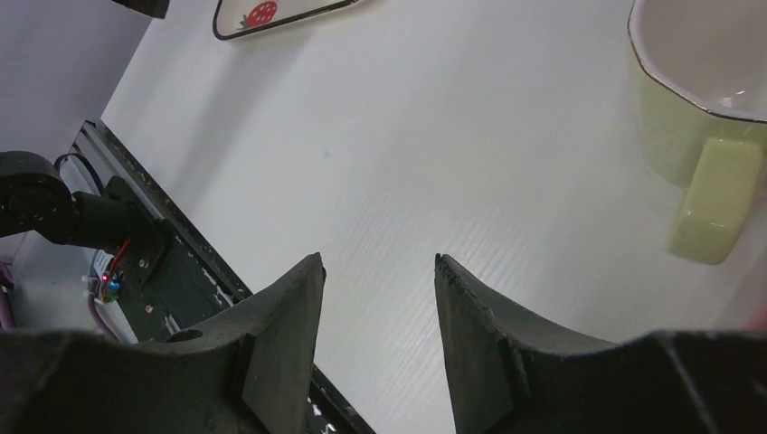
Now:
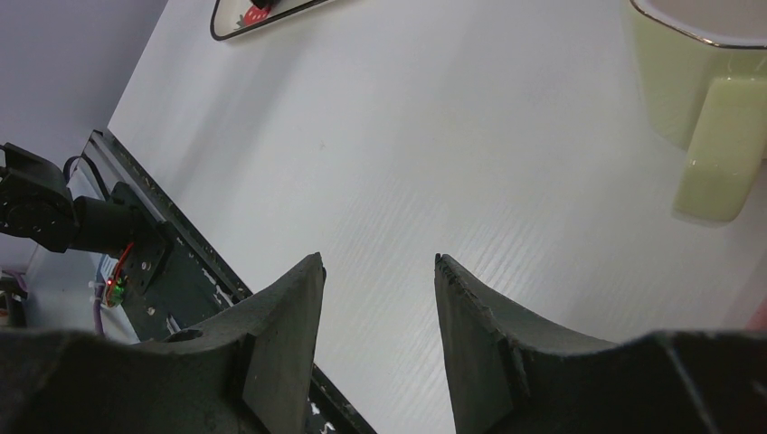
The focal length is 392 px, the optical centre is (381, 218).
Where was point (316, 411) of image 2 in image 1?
[317, 412]
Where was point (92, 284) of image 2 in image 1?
[86, 278]
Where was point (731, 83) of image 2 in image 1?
[723, 144]
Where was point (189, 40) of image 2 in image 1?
[188, 35]
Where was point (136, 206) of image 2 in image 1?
[132, 202]
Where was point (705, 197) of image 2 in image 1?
[697, 243]
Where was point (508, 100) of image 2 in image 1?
[511, 122]
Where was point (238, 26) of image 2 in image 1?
[241, 26]
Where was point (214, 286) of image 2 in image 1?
[215, 286]
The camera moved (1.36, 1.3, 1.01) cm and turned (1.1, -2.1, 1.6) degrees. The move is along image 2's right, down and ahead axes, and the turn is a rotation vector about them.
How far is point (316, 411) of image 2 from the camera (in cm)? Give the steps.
Match in image 1: (317, 412)
Lens distortion: small
Corrected for the turn = (317, 412) rotated by (-1.1, 2.1, -1.6) degrees = (337, 422)
Parallax in x = 337 - 316 = 21 px
Pixels from centre = 337 - 381 = -44 px
Depth = (focal length * move right - pixels from centre * move ahead) / parallax = (392 * 1.36 - (-44) * 1.01) / 21 = (533.12 - (-44.44)) / 21 = 577.56 / 21 = 27.5 cm
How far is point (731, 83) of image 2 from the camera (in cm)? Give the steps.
Match in image 1: (723, 144)
Lens distortion: small
Corrected for the turn = (723, 144) rotated by (-1.1, 2.1, -1.6) degrees = (746, 139)
Parallax in y = 139 - 83 = 56 px
Pixels from centre = 139 - 218 = -79 px
Depth = (focal length * move down - pixels from centre * move ahead) / parallax = (392 * 1.3 - (-79) * 1.01) / 56 = (509.6 - (-79.79)) / 56 = 589.39 / 56 = 10.5 cm
